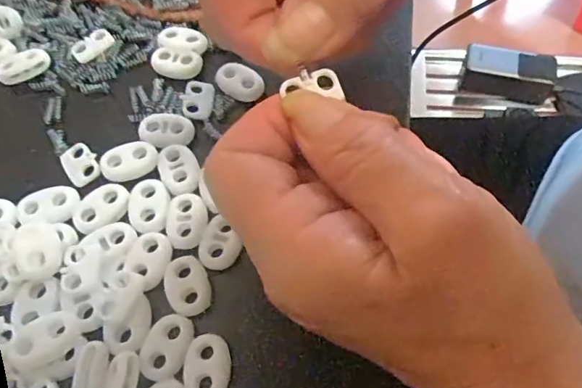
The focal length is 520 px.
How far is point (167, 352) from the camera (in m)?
0.177
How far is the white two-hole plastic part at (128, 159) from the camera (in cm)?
21.1
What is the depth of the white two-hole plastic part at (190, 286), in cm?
18.9
